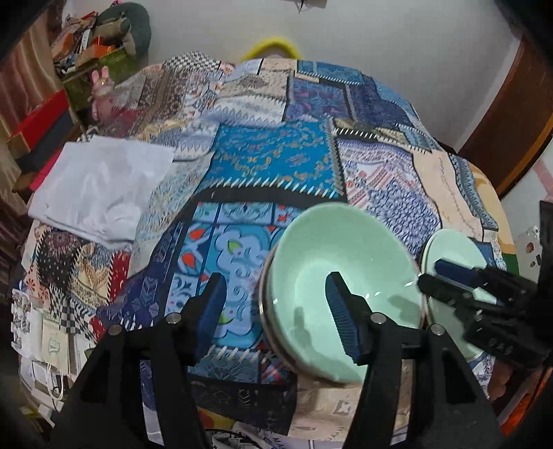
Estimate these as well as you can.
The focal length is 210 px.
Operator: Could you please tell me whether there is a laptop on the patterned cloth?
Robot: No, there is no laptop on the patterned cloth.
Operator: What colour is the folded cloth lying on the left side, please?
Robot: The folded cloth on the left is white.
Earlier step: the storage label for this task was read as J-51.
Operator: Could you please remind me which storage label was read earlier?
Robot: J-51
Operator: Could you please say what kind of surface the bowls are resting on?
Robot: A patterned patchwork cloth
Operator: How far is the patchwork cloth at (270, 159) from where the picture was taken (millimetres)? Number only.
Robot: 288
Operator: Please report the distance between the lens and the folded white cloth at (100, 187). [millimetres] Number only.
Robot: 368
Operator: Based on this photo, what's the distance between the patchwork cloth at (270, 159) and the spot at (426, 84) (millimetres)? Number only.
Robot: 1859
